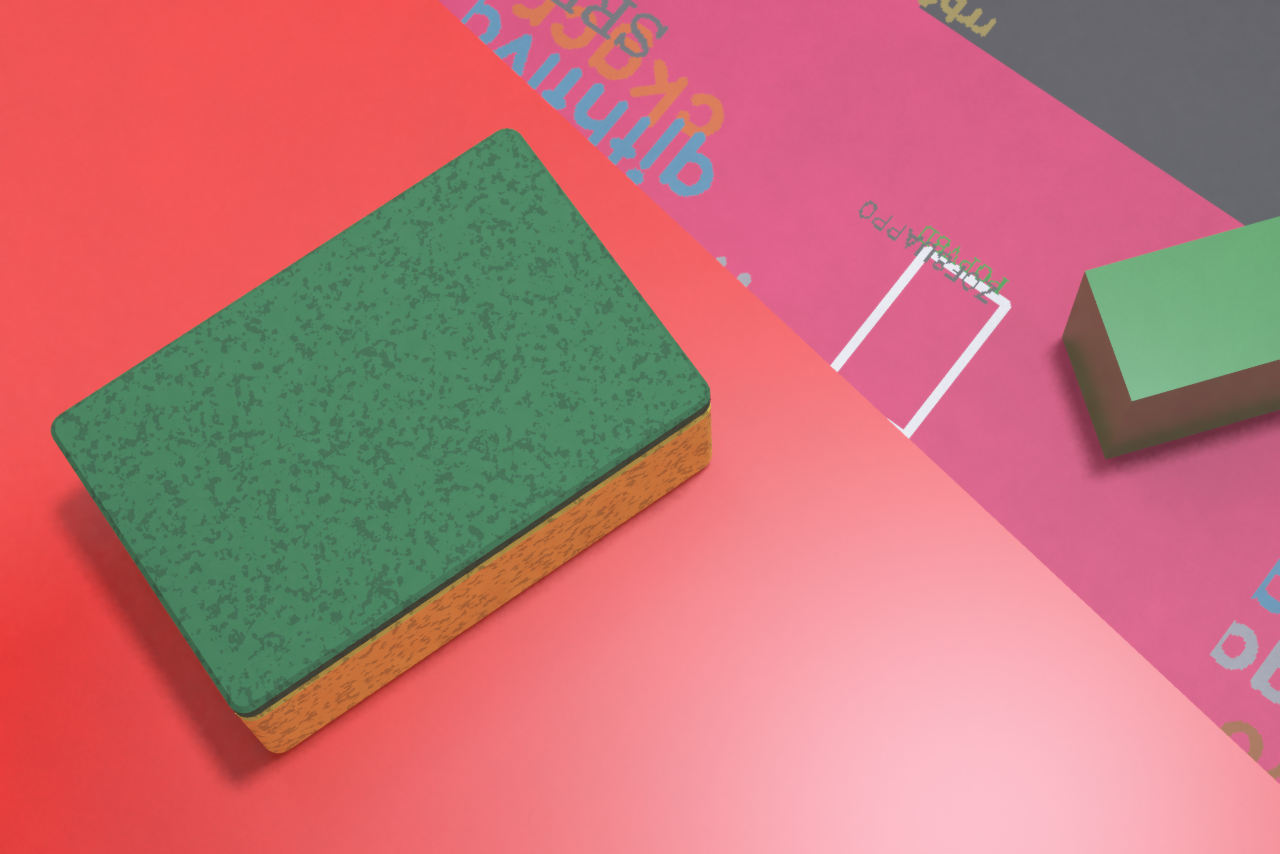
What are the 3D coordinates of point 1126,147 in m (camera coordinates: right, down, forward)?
(0.099, -0.057, 0.546)

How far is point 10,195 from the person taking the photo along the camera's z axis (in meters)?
0.551

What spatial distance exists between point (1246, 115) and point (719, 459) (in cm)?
13.0

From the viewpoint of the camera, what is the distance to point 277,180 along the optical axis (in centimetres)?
55.0

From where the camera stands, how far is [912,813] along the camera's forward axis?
50.6 cm

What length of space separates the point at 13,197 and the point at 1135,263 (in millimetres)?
228

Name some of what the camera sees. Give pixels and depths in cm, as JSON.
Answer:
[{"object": "sponge", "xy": [390, 438], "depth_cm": 48.9}]

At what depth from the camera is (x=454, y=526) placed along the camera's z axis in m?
0.483

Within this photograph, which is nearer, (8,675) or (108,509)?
(108,509)

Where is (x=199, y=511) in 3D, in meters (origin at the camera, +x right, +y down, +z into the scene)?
(-0.080, 0.015, 0.486)

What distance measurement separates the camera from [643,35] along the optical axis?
557mm

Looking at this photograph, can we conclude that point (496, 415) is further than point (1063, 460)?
No

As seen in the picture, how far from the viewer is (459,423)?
489mm

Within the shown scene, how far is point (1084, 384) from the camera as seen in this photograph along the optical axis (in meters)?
0.526

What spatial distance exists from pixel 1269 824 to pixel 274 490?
0.642 ft

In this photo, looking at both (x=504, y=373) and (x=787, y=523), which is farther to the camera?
(x=787, y=523)

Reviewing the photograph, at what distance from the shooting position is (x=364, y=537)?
48.3cm

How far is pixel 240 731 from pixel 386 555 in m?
0.057
